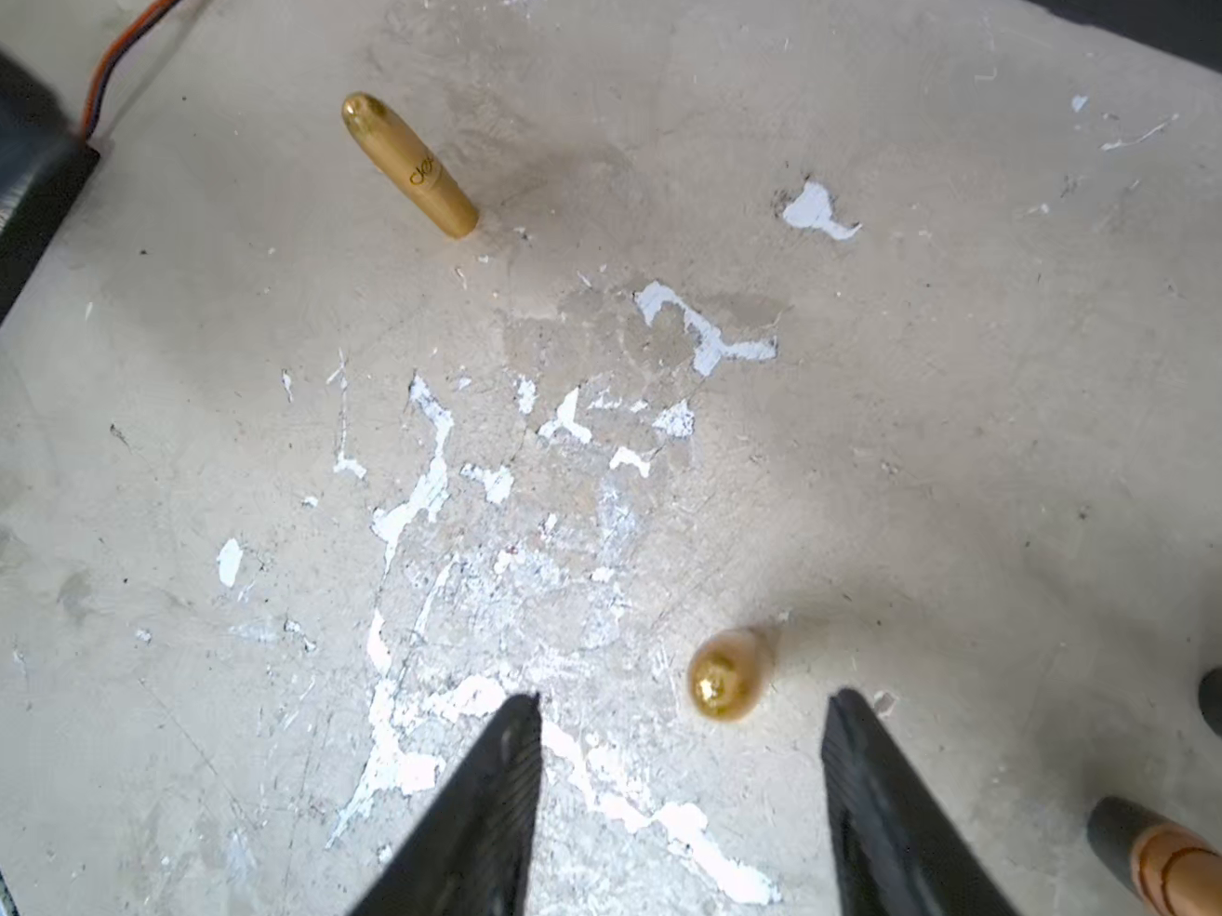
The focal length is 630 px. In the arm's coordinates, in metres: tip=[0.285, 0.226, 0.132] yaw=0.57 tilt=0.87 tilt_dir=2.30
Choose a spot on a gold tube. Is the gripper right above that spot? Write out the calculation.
Gold tube: pixel (723, 676)
Going straight down, the gripper lands at: (720, 701)
Offset right in the picture ≈ 0.001 m
Offset up in the picture ≈ 0.005 m
Picture right, in the arm's axes = (cos(yaw), sin(yaw)) = (cos(0.57), sin(0.57)) = (0.842, 0.540)
Picture up, in the arm's axes = (-sin(yaw), cos(yaw)) = (-0.540, 0.842)
Move = offset right · picture right + offset up · picture up = 0.001 · (0.842, 0.540) + 0.005 · (-0.540, 0.842) = (-0.002, 0.005) m
New position = tip + move = (0.285, 0.226) + (-0.002, 0.005) = (0.283, 0.231) m
Length of the move = √((-0.002)² + 0.005²) = 0.005 m
Lined up (within 0.02 m)? 0.005 < 0.02, so yes
